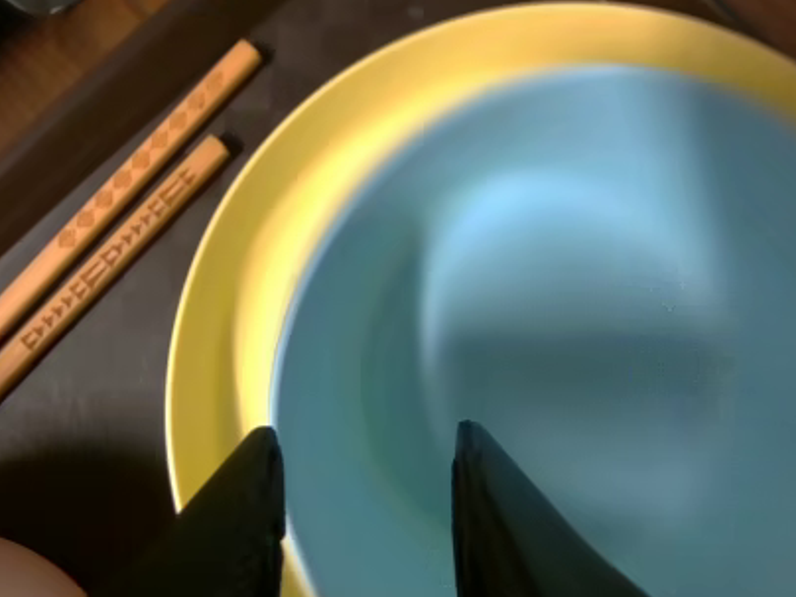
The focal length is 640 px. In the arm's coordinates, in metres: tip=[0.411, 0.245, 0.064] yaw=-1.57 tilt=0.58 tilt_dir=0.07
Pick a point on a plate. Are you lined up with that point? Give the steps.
Plate: pixel (375, 107)
Where the gripper would land: (366, 421)
Error right in the image ≈ 0.002 m
Error up in the image ≈ 0.076 m
Image right, in the arm's axes = (cos(yaw), sin(yaw)) = (cos(-1.57), sin(-1.57)) = (0.001, -1.000)
Image up, in the arm's axes = (-sin(yaw), cos(yaw)) = (1.000, 0.001)
Move = error right × image right + error up × image up = 0.002 × (0.001, -1.000) + 0.076 × (1.000, 0.001) = (0.076, -0.002) m
Goal = tip + move = (0.411, 0.245) + (0.076, -0.002) = (0.487, 0.243) m
Length of the move = √(0.076² + (-0.002)²) = 0.076 m
Lined up (within 0.02 m)? 0.076 ≥ 0.02, so no
